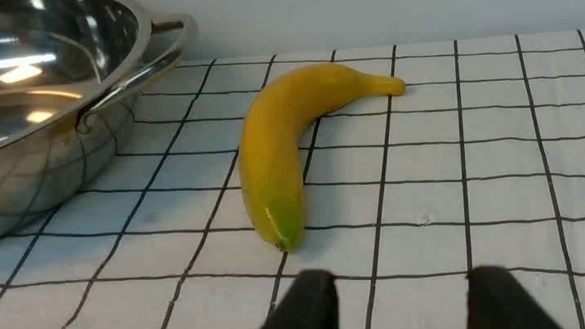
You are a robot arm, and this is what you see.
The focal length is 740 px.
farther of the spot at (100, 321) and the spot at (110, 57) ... the spot at (110, 57)
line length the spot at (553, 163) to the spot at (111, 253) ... 9.8in
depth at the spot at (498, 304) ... 3.9in
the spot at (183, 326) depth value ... 13.9in
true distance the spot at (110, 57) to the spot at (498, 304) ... 18.4in
